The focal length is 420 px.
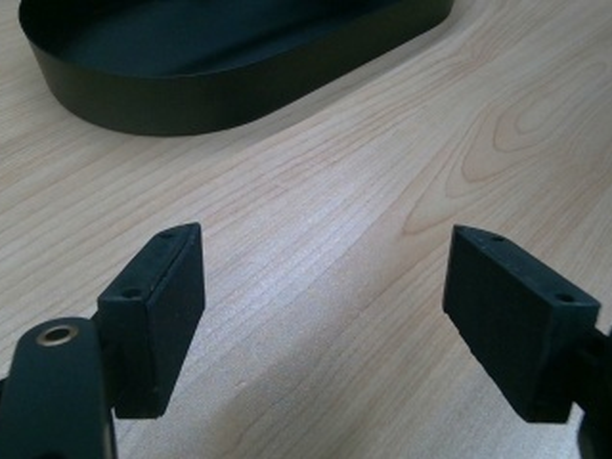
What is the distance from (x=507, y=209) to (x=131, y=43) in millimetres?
219

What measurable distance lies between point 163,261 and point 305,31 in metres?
0.22

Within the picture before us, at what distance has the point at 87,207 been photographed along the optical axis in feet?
0.53

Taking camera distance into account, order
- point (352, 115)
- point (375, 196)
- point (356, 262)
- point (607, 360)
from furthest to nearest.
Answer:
point (352, 115) → point (375, 196) → point (356, 262) → point (607, 360)

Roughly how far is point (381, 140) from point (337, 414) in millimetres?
127

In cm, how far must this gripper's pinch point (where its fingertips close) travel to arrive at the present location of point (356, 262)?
4.4

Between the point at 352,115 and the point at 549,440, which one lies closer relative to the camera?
the point at 549,440

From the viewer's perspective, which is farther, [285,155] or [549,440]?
[285,155]

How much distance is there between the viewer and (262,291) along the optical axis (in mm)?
144

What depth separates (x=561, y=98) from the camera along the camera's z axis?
23.2 cm

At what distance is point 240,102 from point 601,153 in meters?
0.17

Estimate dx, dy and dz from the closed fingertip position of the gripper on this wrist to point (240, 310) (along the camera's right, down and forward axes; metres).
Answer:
(-0.026, 0.020, 0.025)

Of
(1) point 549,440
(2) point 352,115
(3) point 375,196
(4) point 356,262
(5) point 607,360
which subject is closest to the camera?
(5) point 607,360

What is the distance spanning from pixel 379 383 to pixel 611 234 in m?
0.12

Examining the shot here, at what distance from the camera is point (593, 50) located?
269mm

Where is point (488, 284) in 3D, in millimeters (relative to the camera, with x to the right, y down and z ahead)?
(36, 11, 84)

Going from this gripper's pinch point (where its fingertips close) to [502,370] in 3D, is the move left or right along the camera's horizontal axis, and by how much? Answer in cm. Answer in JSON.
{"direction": "right", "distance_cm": 3.3}

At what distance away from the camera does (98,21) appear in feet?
0.80

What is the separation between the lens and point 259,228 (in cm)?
16.1

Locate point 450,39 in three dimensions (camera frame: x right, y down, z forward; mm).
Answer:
(91, -121, 267)

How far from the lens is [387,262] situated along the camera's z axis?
0.16m

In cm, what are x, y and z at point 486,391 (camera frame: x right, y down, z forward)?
(5.5, 4.9, 12.9)

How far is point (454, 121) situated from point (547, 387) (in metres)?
0.17

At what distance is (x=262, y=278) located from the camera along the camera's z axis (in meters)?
0.15

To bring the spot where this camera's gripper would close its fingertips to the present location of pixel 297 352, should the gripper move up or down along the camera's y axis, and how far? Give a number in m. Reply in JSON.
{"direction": "down", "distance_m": 0.032}

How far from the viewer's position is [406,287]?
5.89 inches
